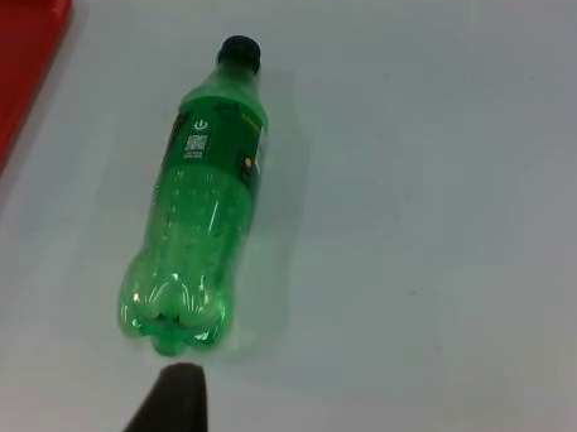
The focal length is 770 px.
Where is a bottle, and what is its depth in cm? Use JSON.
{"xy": [174, 301], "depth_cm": 40.9}
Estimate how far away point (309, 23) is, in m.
0.632
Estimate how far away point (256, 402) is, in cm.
41.8
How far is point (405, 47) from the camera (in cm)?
61.0
